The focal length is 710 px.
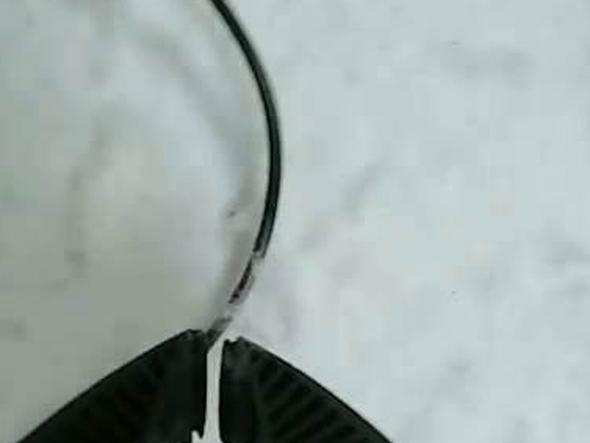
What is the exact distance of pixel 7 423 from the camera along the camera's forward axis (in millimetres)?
158

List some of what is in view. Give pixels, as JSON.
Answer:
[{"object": "curved black cord", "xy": [268, 124]}]

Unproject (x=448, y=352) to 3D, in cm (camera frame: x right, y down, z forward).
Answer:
(3.4, 2.9, 15.9)

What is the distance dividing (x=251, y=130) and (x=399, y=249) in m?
0.044

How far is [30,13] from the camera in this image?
174mm

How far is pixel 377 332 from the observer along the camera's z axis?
0.160 meters

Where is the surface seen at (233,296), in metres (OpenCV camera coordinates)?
(-0.014, 0.017, 0.162)

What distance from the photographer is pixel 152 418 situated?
0.107m

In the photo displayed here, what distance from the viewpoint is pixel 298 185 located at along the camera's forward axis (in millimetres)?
166

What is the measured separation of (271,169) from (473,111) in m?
0.048

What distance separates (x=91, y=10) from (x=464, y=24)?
89 millimetres

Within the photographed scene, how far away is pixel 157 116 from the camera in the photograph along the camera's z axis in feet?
0.556

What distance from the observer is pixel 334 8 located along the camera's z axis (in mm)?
172

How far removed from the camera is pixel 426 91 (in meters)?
0.169
